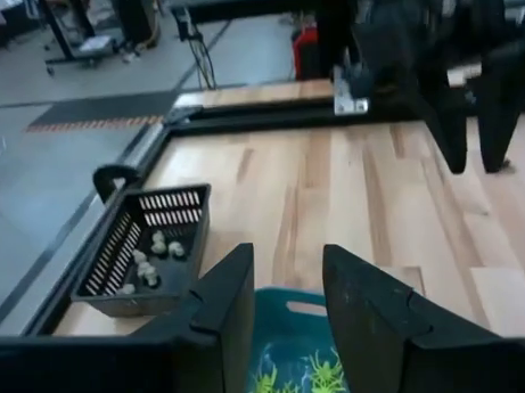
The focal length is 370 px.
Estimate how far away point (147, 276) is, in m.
0.392
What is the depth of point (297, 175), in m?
0.501
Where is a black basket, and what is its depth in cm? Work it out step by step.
Location: (145, 252)
Opposite edges: (120, 315), (186, 186)
Span in pixels = √((186 − 120)² + (315 − 186)²) = 145 px
Actual span ≈ 15.9 cm
Distance = focal length × actual span / span in pixels = 370 × 15.9 / 145 = 40.6 cm
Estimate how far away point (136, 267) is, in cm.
41.3
